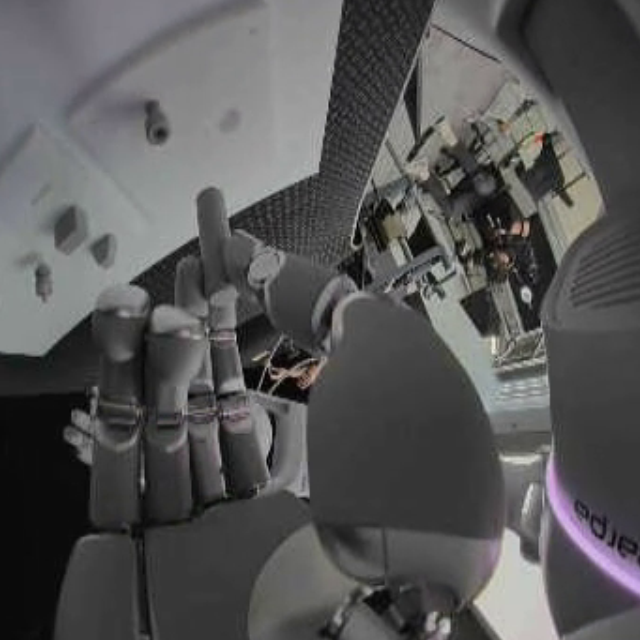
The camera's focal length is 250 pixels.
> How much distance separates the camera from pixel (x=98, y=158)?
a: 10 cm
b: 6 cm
a
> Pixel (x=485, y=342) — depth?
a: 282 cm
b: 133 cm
a
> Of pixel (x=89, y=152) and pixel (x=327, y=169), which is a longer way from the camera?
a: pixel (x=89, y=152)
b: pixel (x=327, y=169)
b
